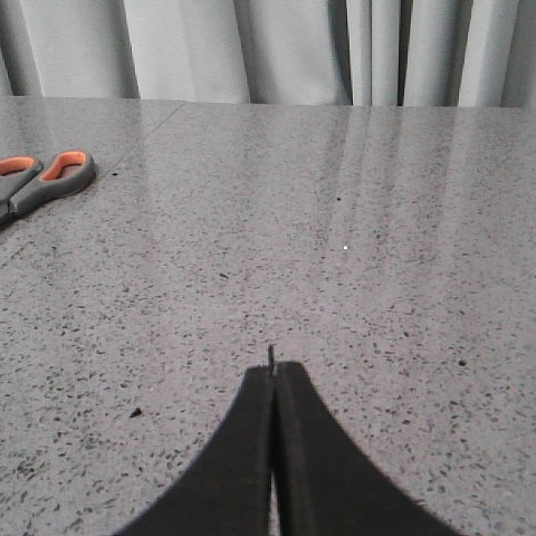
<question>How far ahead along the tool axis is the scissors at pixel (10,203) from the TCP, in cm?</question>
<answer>25</answer>
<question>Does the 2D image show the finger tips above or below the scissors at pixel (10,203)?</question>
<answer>Below.</answer>
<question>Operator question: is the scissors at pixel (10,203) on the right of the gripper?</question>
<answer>No.</answer>
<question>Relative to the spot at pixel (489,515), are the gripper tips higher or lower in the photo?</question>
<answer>Higher.</answer>
